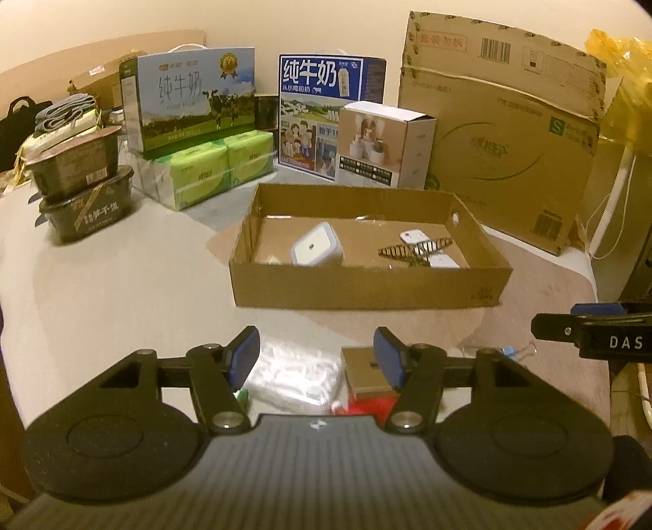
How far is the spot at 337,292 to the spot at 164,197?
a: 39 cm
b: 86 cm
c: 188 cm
a: 39 cm
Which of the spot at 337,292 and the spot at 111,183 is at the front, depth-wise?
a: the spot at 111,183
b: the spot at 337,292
b: the spot at 337,292
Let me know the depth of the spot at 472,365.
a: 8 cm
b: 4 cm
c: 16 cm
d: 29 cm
a: 8 cm
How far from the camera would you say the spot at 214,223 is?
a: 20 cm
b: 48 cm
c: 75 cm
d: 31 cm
b: 48 cm
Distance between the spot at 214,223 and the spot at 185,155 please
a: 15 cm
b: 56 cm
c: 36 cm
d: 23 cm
a: 15 cm
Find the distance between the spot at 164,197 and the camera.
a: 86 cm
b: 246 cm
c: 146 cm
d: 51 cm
d: 51 cm
